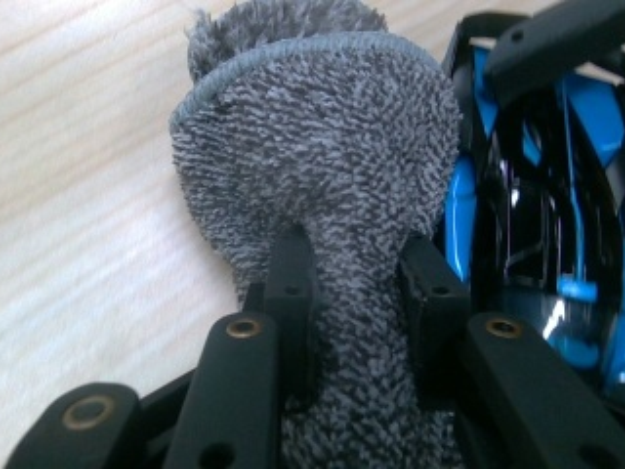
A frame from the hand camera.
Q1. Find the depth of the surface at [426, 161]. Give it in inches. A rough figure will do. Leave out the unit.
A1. 4

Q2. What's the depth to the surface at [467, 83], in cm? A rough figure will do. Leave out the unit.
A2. 13

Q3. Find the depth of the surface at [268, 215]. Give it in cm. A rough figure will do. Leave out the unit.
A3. 9

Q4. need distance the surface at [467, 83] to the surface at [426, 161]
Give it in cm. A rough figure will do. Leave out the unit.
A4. 5

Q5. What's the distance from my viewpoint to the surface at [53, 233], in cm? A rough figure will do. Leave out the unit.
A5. 12

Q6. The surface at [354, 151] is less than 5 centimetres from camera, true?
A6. No

